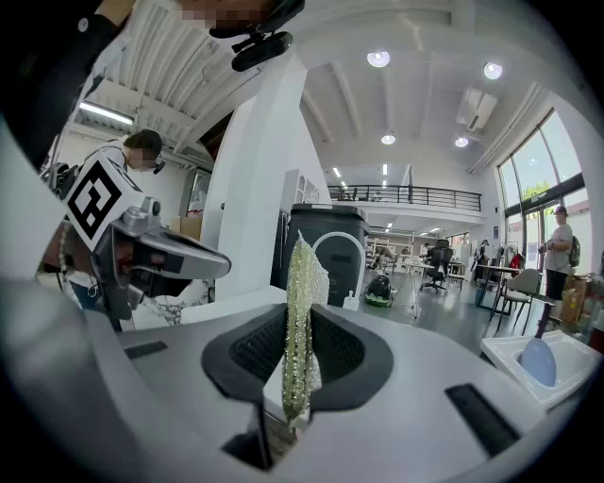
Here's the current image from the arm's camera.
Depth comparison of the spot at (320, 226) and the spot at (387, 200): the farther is the spot at (387, 200).
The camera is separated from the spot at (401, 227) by 497 centimeters.
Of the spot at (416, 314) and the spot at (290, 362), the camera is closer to the spot at (290, 362).
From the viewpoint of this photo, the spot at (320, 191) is 322 centimeters away.
